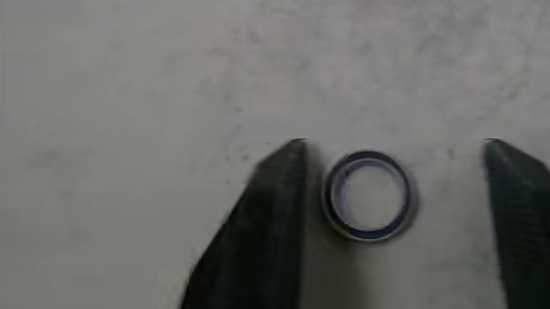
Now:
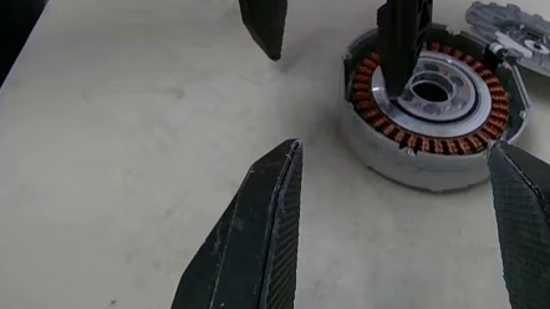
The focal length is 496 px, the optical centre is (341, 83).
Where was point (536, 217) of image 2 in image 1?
on the gripper
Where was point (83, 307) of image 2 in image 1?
out of view
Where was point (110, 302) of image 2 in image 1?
out of view
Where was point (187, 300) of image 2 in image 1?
on the gripper
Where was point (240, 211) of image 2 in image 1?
on the gripper
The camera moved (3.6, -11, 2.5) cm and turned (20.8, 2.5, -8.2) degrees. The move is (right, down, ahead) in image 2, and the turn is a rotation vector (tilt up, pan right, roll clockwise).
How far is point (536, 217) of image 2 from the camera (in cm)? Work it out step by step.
Match in image 1: it moves with the camera, so can't triangulate
Depth by eye ≈ 7.5 cm
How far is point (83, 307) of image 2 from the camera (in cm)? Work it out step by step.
Match in image 1: out of view, so can't triangulate
Depth by eye ≈ 16.4 cm
